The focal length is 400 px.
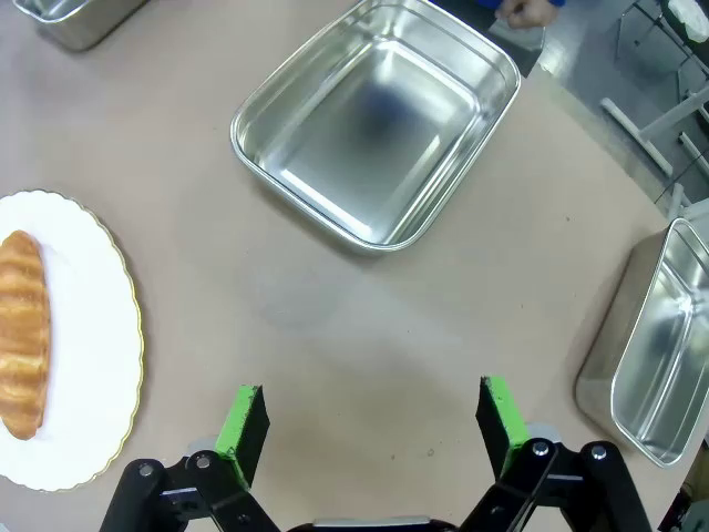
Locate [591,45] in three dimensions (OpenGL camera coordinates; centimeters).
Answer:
(110.1, 106.4, -142.6)

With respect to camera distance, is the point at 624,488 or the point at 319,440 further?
the point at 319,440

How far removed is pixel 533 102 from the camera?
30.1 centimetres

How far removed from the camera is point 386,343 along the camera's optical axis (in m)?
0.256

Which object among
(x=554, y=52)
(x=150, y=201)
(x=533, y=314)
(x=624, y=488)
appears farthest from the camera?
(x=554, y=52)

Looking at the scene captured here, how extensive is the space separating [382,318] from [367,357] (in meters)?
0.027

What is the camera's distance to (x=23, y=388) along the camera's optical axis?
192 mm

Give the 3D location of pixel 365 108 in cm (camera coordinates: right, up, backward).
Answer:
(0.7, 12.2, -27.9)

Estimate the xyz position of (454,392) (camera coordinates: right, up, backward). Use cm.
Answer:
(6.7, -8.0, -25.7)

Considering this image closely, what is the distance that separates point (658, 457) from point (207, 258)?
0.380 metres

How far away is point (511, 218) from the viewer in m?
0.281

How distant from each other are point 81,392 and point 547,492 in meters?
0.268

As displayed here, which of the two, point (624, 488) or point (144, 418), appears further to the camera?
point (144, 418)

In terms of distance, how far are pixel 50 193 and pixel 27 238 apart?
0.122 ft

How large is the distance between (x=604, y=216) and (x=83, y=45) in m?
0.474

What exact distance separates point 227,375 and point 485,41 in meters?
0.290

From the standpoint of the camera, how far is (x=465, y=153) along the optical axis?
0.258 meters

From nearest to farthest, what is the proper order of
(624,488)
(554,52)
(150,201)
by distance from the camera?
1. (624,488)
2. (150,201)
3. (554,52)

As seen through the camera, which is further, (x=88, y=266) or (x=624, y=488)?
(x=88, y=266)

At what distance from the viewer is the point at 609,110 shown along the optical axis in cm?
134.3

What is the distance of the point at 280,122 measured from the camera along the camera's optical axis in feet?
0.830

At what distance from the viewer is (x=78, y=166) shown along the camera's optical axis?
24.5 centimetres

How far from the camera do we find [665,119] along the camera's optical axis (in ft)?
3.787
